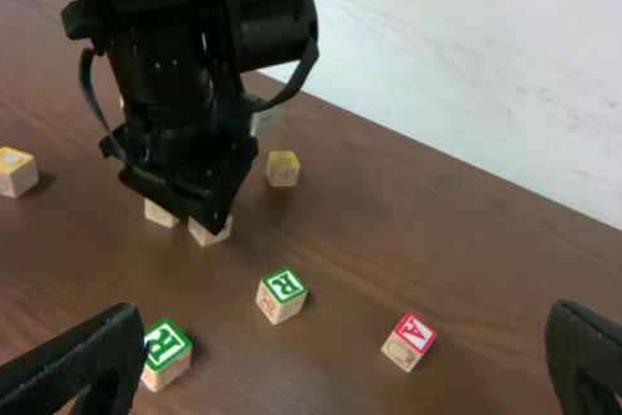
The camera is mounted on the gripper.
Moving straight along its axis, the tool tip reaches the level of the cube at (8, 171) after 0.255 m.
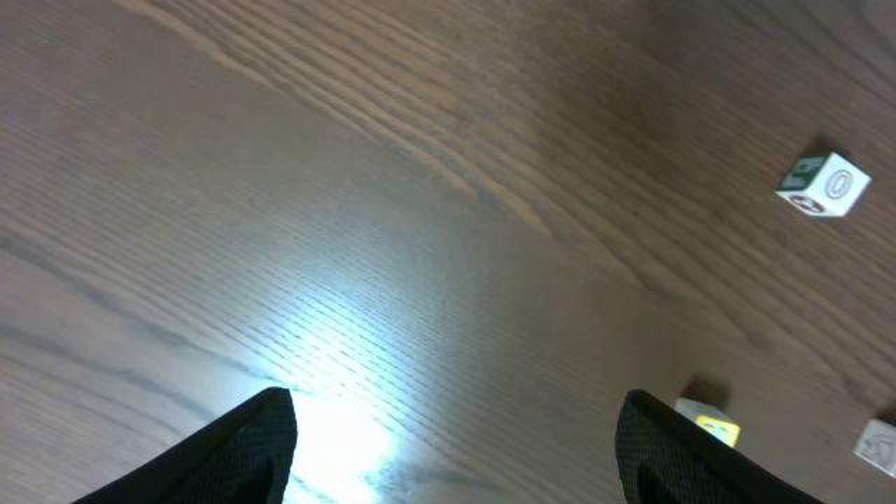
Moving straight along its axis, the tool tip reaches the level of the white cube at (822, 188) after 0.207 m.
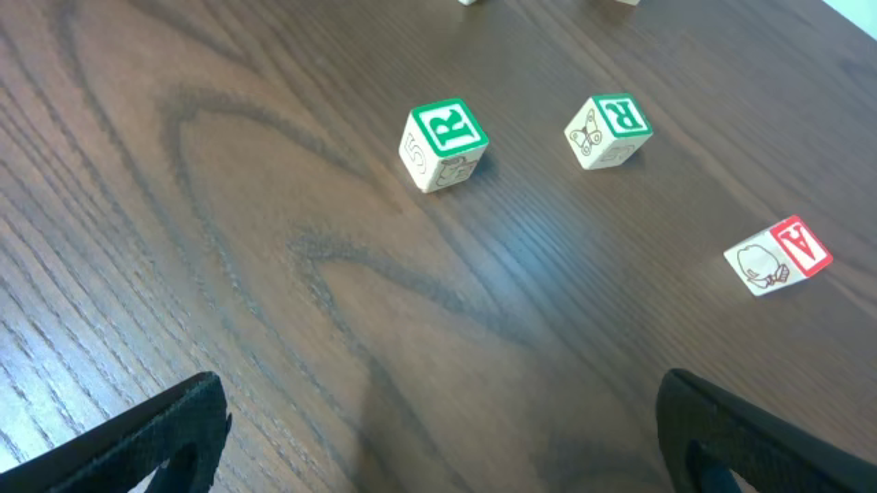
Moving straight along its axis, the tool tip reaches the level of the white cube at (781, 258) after 0.136 m.
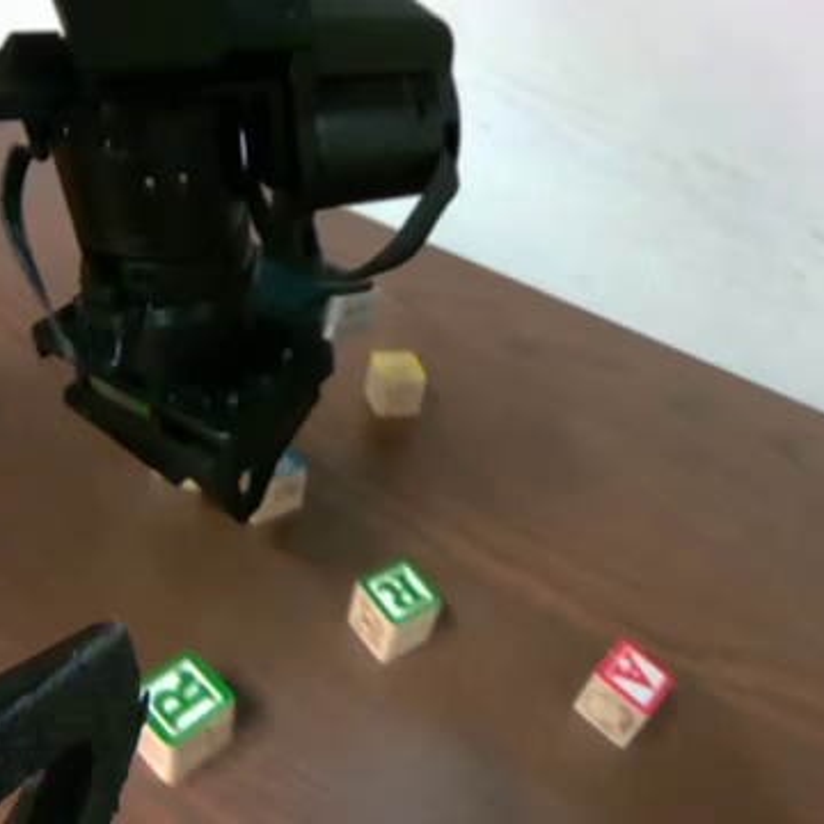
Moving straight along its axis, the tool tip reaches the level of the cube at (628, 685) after 0.186 m.
